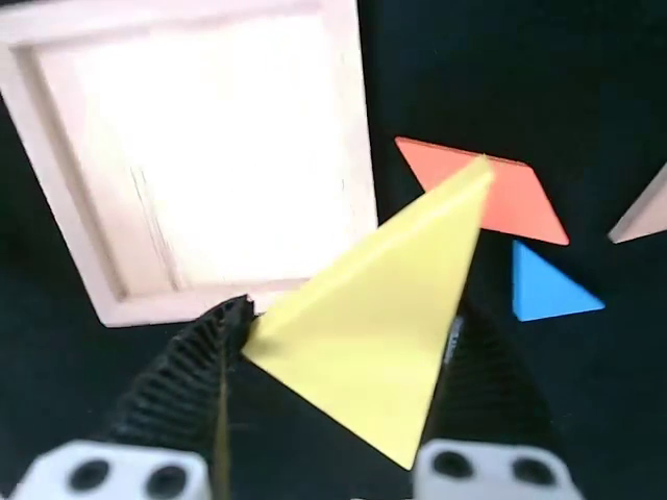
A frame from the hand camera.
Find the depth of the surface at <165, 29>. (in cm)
15.0 cm.
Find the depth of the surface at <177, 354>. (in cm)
10.2 cm.
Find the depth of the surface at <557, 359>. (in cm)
21.5 cm.
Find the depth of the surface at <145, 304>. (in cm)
20.1 cm.
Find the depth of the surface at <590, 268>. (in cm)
19.1 cm.
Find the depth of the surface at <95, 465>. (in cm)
7.5 cm.
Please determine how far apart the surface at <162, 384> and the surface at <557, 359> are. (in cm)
18.4 cm.
